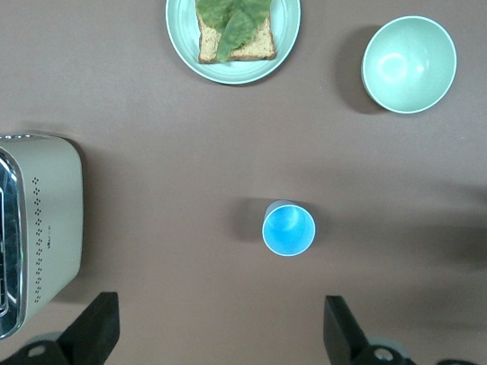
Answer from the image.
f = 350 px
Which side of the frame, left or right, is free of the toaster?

Right.

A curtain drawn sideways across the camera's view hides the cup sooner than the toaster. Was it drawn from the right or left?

Right.

